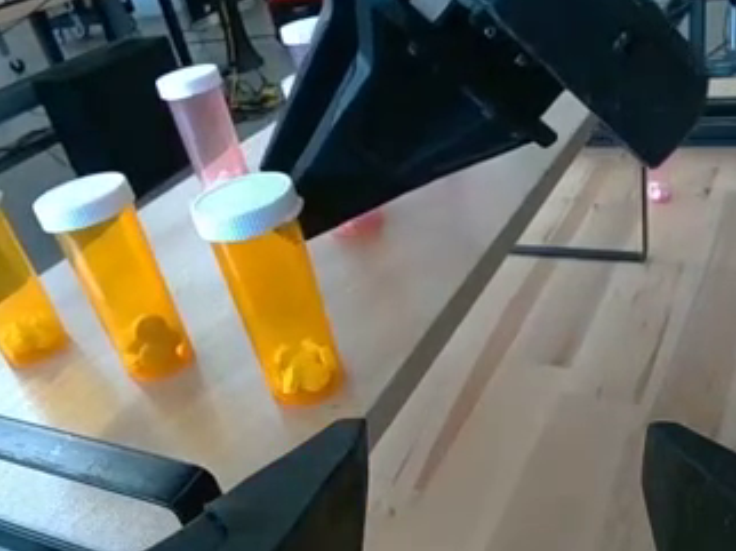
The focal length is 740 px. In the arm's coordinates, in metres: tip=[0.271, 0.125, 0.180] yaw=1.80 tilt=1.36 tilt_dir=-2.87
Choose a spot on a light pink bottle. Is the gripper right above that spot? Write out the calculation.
Light pink bottle: pixel (190, 85)
Where the gripper would land: below the image
Error right in the image ≈ -0.120 m
Error up in the image ≈ 0.237 m
Image right, in the arm's axes = (cos(yaw), sin(yaw)) = (cos(1.80), sin(1.80)) = (-0.227, 0.974)
Image up, in the arm's axes = (-sin(yaw), cos(yaw)) = (-0.974, -0.227)
Move = error right * image right + error up * image up = -0.120 * (-0.227, 0.974) + 0.237 * (-0.974, -0.227) = (-0.204, -0.171) m
Target = tip + move = (0.271, 0.125) + (-0.204, -0.171) = (0.067, -0.046) m
Length of the move = sqrt((-0.204)^2 + (-0.171)^2) = 0.266 m
Lined up (within 0.02 m)? 0.266 >= 0.02, so no
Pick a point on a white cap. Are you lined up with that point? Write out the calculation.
White cap: pixel (248, 206)
Where the gripper would land: below the image
Error right in the image ≈ -0.060 m
Error up in the image ≈ 0.090 m
Image right, in the arm's axes = (cos(yaw), sin(yaw)) = (cos(1.80), sin(1.80)) = (-0.227, 0.974)
Image up, in the arm's axes = (-sin(yaw), cos(yaw)) = (-0.974, -0.227)
Move = error right * image right + error up * image up = -0.060 * (-0.227, 0.974) + 0.090 * (-0.974, -0.227) = (-0.074, -0.079) m
Target = tip + move = (0.271, 0.125) + (-0.074, -0.079) = (0.197, 0.046) m
Length of the move = sqrt((-0.074)^2 + (-0.079)^2) = 0.108 m
Lined up (within 0.02 m)? 0.108 >= 0.02, so no
